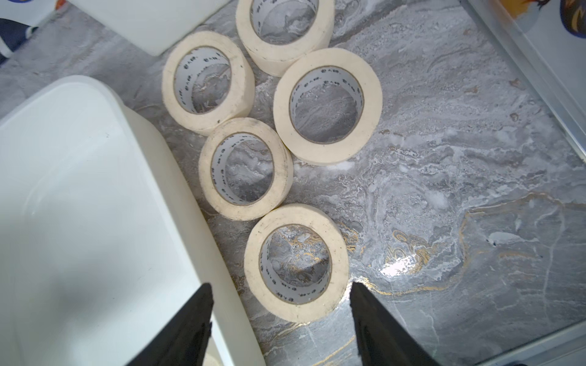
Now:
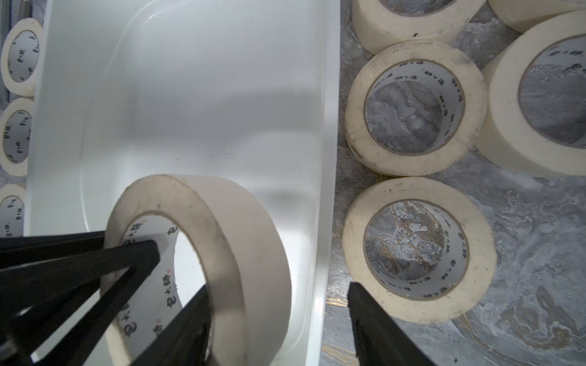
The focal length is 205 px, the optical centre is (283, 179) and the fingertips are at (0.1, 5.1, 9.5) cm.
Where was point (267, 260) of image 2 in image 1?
out of view
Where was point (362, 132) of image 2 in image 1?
[221, 203]
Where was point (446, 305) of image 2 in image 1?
[334, 289]
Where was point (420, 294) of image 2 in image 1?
[318, 291]
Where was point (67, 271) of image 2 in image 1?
out of view
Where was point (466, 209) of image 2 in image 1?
[307, 215]
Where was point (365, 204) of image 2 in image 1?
[250, 252]
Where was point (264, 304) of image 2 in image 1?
out of view
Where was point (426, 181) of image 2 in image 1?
[276, 211]
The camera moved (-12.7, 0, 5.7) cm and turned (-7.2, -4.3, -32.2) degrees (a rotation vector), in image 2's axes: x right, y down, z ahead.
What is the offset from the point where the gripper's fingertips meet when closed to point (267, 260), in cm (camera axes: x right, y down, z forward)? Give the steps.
Same point in image 1: out of view, so can't triangulate
Estimated depth ≈ 8.6 cm
Right of the camera ≈ -0.7 cm
Down from the camera ≈ 3.2 cm
Offset = (right, down, depth) − fingertips = (-0.7, 3.2, 8.6) − (0.1, 5.1, 9.5) = (-0.8, -1.9, -0.9) cm
Between the fingers? no
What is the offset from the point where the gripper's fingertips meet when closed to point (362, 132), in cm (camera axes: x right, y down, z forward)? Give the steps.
Same point in image 1: (221, 203)
Lens distortion: small
Corrected for the turn = (221, 203) rotated by (7.2, 4.3, 32.2) degrees = (240, 146)
Shift in x = 240 − 362 = -122 px
Pixels from centre = 240 − 283 = -43 px
Depth = (focal length × move right − pixels from centre × move ahead) / shift = (205 × (-12.7) − (-43) × 5.7) / (-122) = (-2603.5 − (-245.1)) / (-122) = -2358.4 / (-122) = 19.3 cm
Right of the camera ≈ 7.4 cm
Down from the camera ≈ -4.1 cm
Offset = (right, down, depth) − fingertips = (7.4, -4.1, 19.3) − (0.1, 5.1, 9.5) = (7.3, -9.2, 9.8) cm
Between the fingers? no
